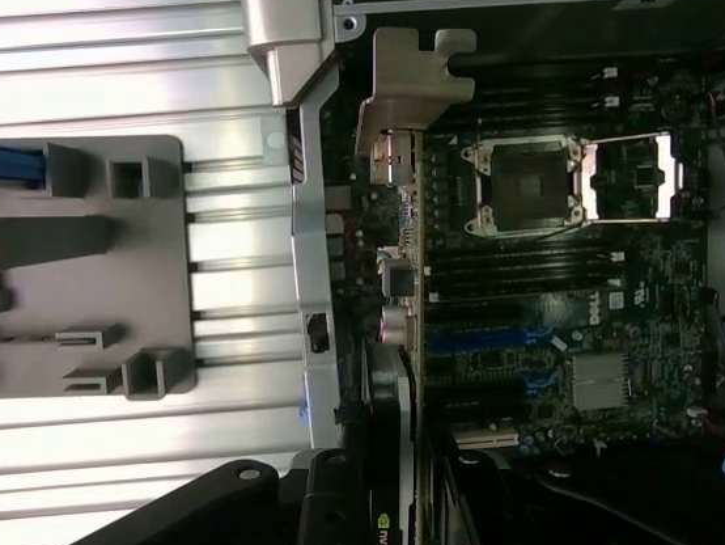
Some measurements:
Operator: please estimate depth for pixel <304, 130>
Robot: Around 25.8cm.
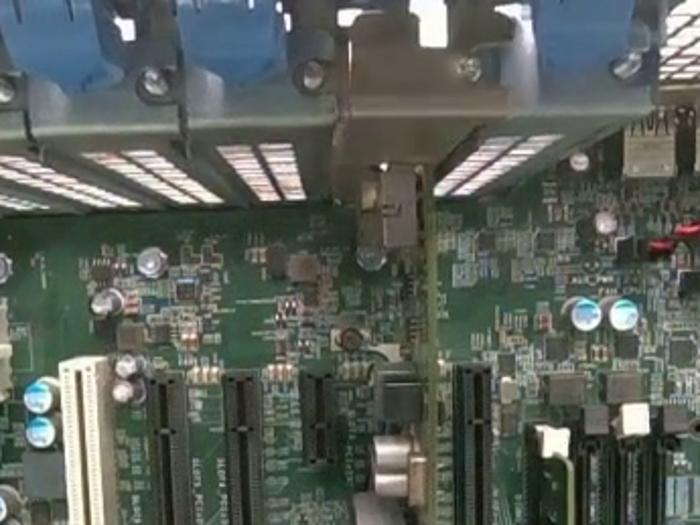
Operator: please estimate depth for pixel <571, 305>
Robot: Around 21.4cm.
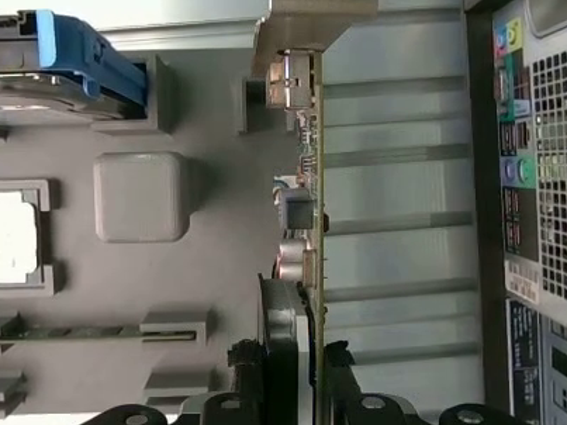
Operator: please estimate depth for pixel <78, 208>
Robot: Around 31.2cm.
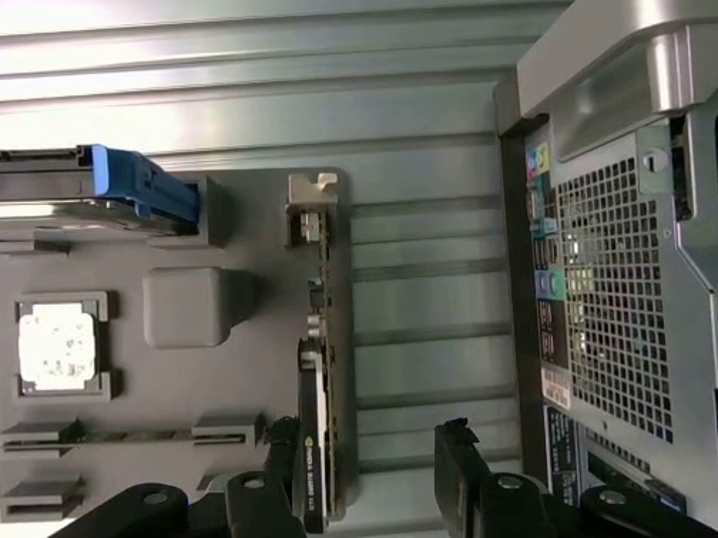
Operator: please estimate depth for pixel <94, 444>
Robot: Around 30.8cm.
